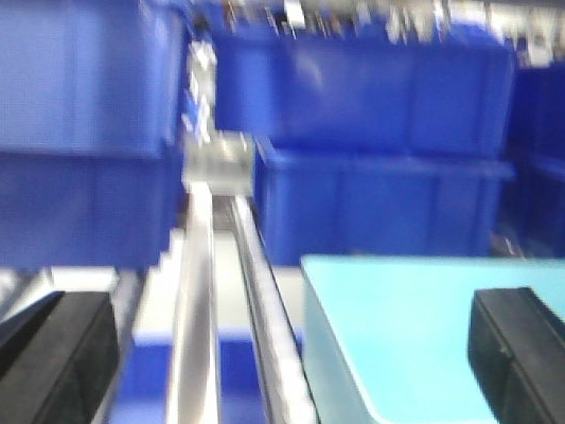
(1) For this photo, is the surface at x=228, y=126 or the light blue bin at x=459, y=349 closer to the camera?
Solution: The light blue bin at x=459, y=349
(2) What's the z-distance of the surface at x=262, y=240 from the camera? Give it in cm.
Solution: 81.7 centimetres
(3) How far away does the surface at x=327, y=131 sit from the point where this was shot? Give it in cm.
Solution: 75.6 centimetres
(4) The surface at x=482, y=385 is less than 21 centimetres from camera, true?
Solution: Yes
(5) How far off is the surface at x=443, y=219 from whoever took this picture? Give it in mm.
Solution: 754 millimetres
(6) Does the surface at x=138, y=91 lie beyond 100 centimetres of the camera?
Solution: No
